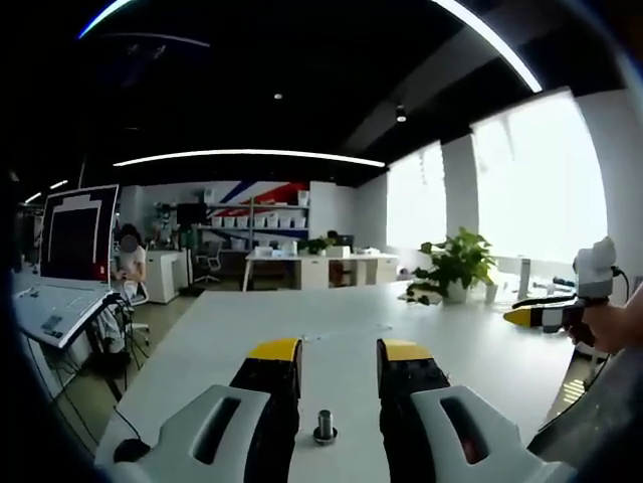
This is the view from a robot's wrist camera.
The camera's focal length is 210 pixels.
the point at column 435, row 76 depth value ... 1975 mm.
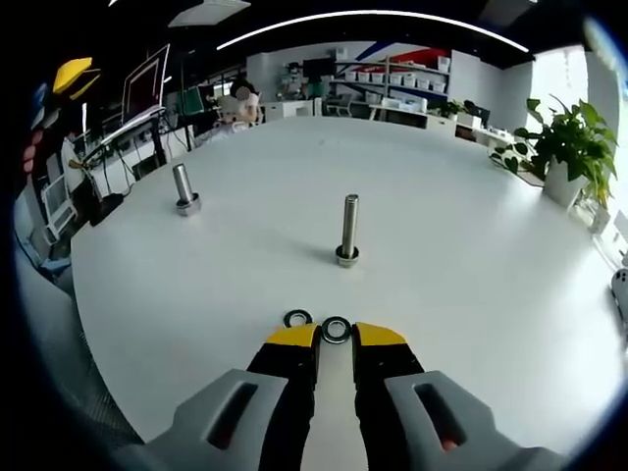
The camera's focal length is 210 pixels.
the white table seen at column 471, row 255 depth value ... 177 mm.
